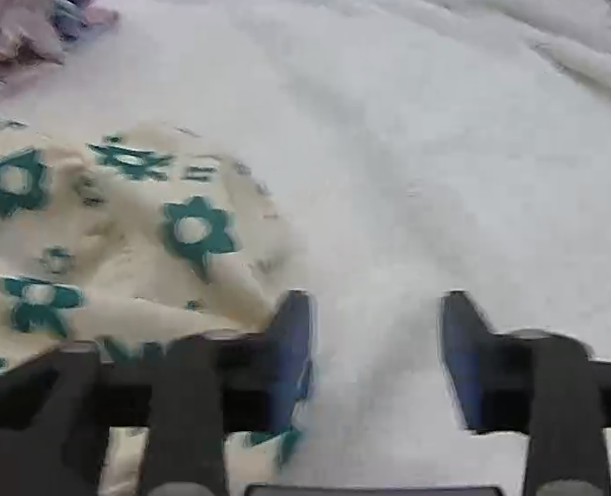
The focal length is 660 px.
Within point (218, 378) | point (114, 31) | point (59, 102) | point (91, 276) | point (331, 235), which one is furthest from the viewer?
point (114, 31)

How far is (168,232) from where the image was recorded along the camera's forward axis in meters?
0.214

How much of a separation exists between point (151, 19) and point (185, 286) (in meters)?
0.333

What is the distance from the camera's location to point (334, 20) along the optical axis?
49.9 centimetres

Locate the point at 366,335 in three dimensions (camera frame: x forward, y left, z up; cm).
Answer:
(23.5, -2.1, -3.2)

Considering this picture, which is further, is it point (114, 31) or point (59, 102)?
point (114, 31)

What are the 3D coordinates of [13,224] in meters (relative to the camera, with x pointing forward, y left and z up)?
(0.234, 0.111, 0.006)

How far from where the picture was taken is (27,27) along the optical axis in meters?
0.344

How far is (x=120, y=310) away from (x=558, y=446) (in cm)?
14.5

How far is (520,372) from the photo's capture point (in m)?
0.097

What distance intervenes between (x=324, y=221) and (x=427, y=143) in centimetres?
9.5

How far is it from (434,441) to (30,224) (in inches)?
6.35

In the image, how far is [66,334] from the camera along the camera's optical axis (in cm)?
19.1

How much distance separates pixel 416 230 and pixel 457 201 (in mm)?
32

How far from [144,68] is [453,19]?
270mm

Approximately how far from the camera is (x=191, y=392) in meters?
0.086

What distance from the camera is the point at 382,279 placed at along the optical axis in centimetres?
26.0

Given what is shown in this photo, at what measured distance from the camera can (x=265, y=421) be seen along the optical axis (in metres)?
0.097

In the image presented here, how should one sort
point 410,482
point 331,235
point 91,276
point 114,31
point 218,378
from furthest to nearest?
1. point 114,31
2. point 331,235
3. point 91,276
4. point 410,482
5. point 218,378

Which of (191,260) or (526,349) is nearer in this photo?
(526,349)

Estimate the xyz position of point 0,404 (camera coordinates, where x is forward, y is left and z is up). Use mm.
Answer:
(82, 41, -22)

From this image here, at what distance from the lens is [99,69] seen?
390 mm

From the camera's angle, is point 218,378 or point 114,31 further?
point 114,31
